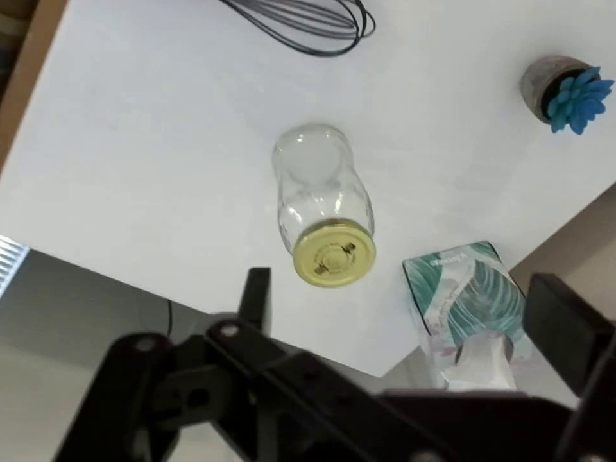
Prompt: Need to know if the lid located at (334, 253) is further from the camera than point (430, 182).
Response: no

Prompt: What distance separates point (120, 304) from the camera in centimetres? Roughly is fine.
Response: I'd estimate 103 cm.

Prompt: Depth estimate for point (218, 110), please. Measure in centimetres. Roughly is fine.
Response: Roughly 48 cm.

Prompt: Depth reading at the tissue box located at (469, 294) in centimetres? Roughly is fine.
Response: About 55 cm from the camera.

Prompt: For this image, is the camera closer to point (58, 277) or not, when compared with point (599, 27)?
Response: no

Prompt: I need to know which of point (334, 318) and point (169, 76) is farther from the camera.
Response: The more distant is point (334, 318).

Prompt: Measure how far the lid located at (334, 253) and the tissue box located at (469, 294) are from each other. Measure in centimetres. Roughly is fine.
Response: I'd say 26 cm.

